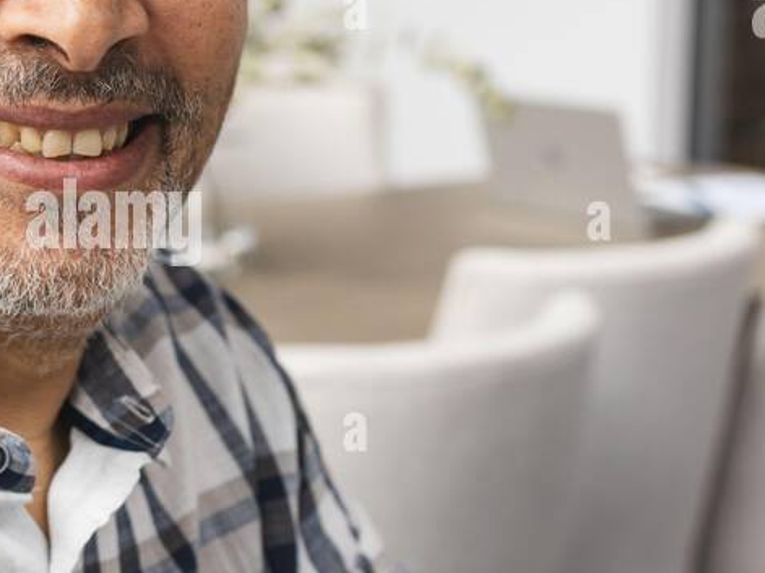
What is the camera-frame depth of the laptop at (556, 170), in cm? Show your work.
Edges: (488, 170), (632, 170)
True size across the view: about 24.6 cm
Apparent size = 632 - 488 = 144 px
Focal length: about 1910 px
Distance from the camera = focal length * true size / apparent size = 1910 * 24.6 / 144 = 326.3 cm
